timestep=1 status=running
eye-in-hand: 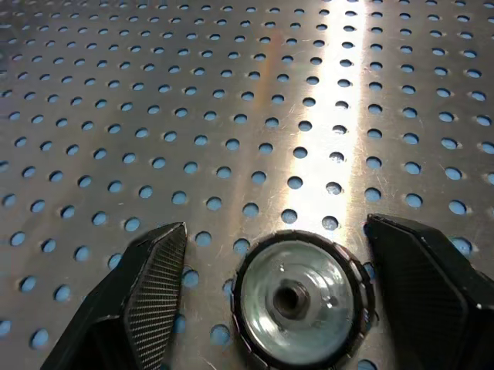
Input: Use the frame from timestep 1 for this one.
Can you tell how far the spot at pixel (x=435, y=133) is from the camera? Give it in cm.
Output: 13.6 cm or so.
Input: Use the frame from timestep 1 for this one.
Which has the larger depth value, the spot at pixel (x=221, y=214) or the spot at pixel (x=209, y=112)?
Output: It would be the spot at pixel (x=209, y=112).
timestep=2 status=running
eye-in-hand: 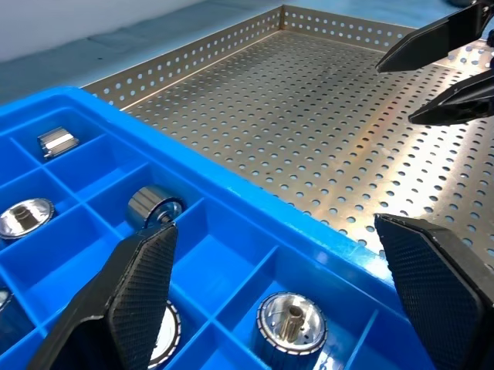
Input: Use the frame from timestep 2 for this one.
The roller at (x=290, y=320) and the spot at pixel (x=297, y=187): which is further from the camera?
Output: Probably the spot at pixel (x=297, y=187).
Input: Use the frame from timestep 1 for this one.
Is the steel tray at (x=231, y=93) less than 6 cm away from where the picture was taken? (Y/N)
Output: N
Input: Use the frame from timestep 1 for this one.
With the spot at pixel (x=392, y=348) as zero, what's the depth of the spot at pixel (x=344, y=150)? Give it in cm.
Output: The gap is 4.2 cm.
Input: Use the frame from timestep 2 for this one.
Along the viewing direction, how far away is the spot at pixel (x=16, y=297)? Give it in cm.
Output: About 14.9 cm.
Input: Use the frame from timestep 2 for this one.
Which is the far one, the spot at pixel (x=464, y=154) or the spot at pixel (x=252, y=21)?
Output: That would be the spot at pixel (x=252, y=21).
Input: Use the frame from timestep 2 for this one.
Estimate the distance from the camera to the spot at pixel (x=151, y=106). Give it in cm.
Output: 35.2 cm, roughly.
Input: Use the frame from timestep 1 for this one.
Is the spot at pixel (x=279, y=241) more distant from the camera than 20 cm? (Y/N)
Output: N
